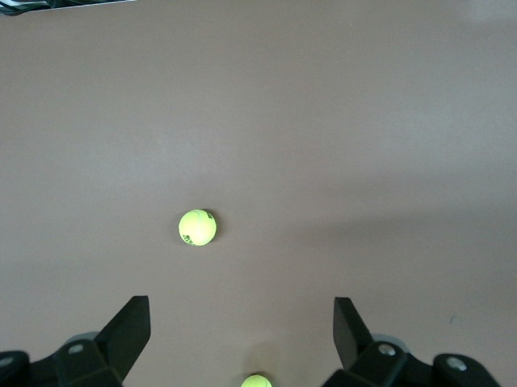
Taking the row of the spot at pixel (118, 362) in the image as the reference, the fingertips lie above it.
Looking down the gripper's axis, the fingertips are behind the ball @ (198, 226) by 41.1 cm.
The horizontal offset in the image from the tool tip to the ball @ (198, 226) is 10.6 cm left.
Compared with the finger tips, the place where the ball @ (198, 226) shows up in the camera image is higher.
